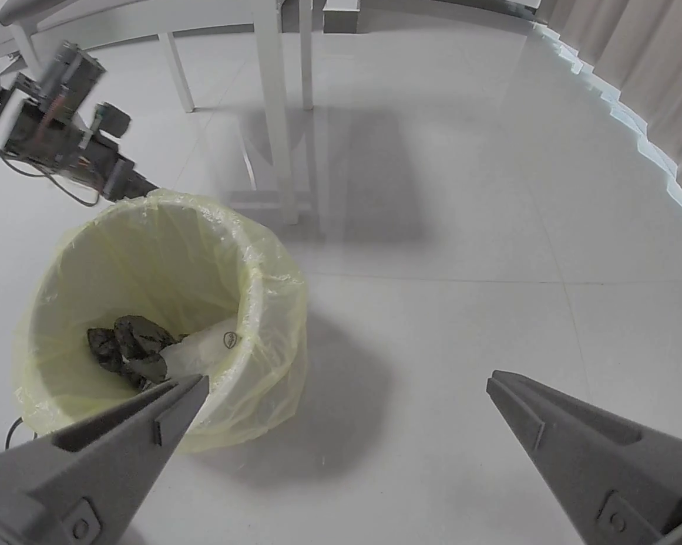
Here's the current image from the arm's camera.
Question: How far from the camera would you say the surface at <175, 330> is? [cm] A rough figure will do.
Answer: 40 cm.

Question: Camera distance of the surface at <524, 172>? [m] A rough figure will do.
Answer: 0.64 m.

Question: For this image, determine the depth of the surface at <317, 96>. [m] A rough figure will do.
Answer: 0.75 m.

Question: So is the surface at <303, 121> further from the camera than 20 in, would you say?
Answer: Yes.

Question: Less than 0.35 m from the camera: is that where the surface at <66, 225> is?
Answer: No.

